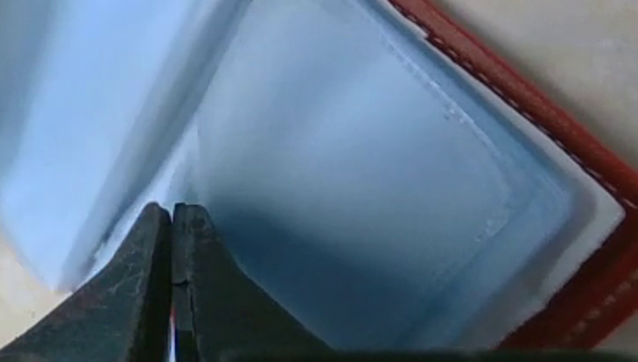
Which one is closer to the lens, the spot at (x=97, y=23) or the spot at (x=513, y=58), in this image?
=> the spot at (x=513, y=58)
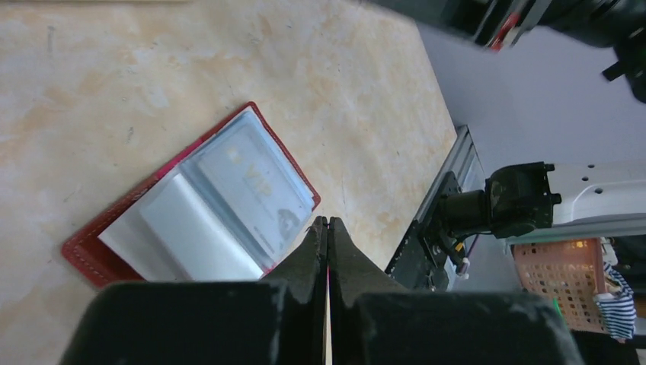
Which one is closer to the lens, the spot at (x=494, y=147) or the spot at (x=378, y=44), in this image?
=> the spot at (x=378, y=44)
